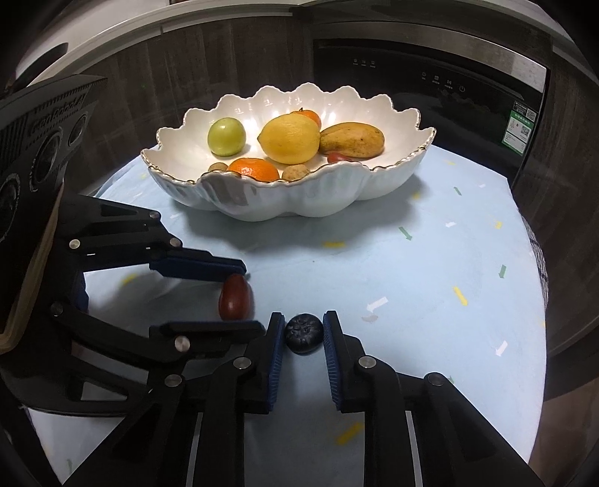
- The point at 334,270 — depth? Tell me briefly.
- Roughly 6.0 inches.
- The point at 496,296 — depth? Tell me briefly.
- Roughly 4.9 inches.
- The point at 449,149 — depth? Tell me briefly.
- Roughly 13.5 inches.
